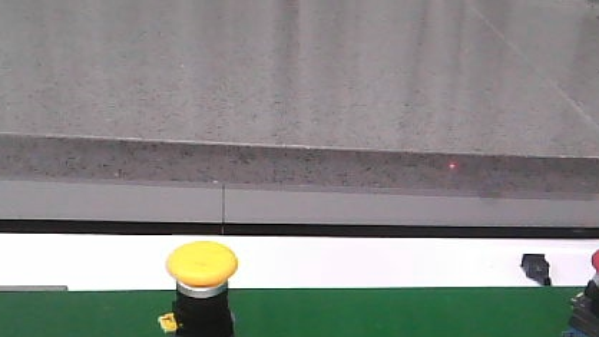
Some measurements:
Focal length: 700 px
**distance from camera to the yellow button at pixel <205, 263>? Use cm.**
37.9

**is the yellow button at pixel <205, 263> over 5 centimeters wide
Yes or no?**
No.

